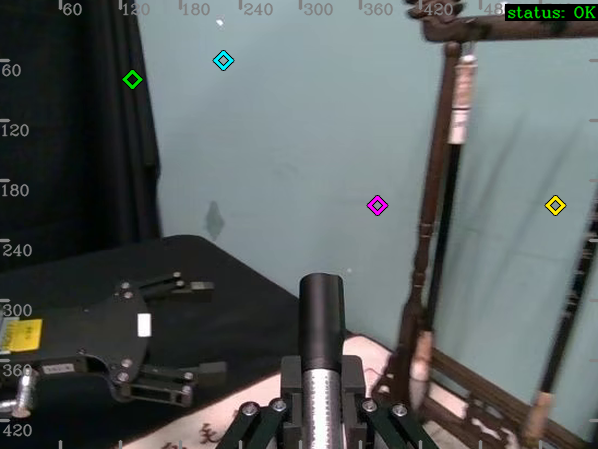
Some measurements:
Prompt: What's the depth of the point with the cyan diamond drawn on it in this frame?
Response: 649 mm

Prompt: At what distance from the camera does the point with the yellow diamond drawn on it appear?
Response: 334 mm

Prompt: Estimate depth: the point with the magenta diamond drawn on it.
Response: 478 mm

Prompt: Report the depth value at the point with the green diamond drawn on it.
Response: 835 mm

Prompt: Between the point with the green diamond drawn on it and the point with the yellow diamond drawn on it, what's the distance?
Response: 773 mm

